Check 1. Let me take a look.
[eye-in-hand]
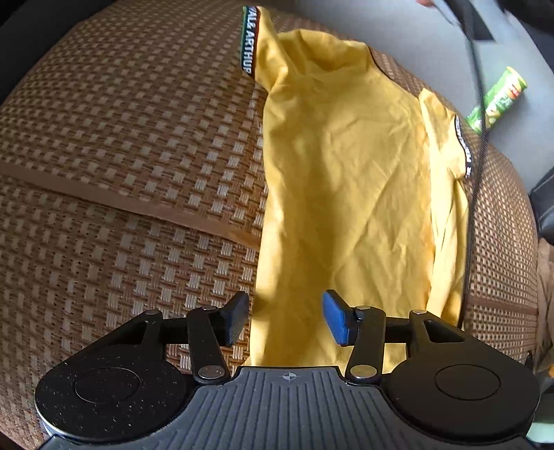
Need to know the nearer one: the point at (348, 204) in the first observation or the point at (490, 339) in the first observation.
the point at (348, 204) in the first observation

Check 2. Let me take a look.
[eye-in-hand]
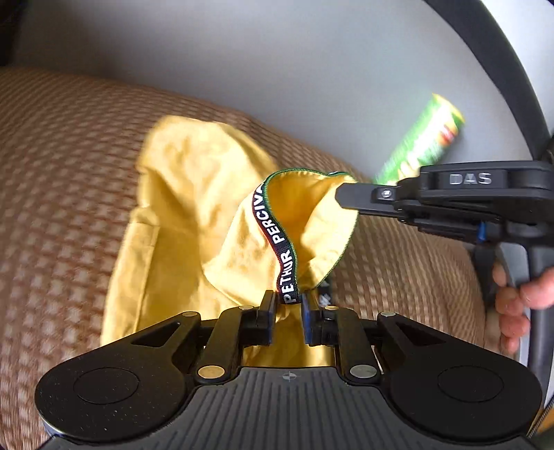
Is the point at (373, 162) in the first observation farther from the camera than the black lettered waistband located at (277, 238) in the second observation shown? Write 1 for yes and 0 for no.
1

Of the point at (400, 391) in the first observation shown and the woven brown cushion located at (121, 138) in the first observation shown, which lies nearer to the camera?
the point at (400, 391) in the first observation shown

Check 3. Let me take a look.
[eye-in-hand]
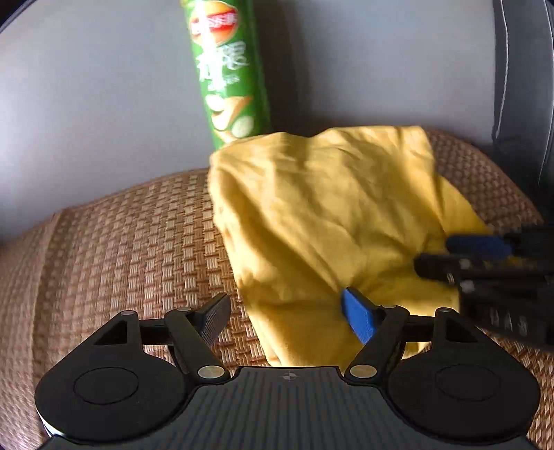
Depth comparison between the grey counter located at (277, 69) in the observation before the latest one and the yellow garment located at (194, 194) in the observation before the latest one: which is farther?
the grey counter

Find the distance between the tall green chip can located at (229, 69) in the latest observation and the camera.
20.3 cm

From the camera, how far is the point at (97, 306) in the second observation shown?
13.3 cm

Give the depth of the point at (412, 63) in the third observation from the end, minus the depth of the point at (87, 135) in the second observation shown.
26.3 cm

